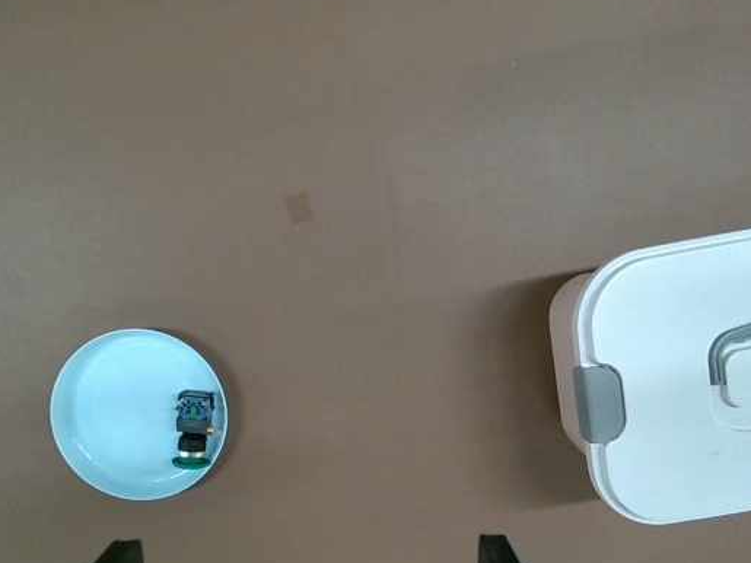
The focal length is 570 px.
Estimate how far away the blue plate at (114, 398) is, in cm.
61.4
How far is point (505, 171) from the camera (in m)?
0.588
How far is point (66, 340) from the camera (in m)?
0.598
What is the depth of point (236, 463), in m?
0.619
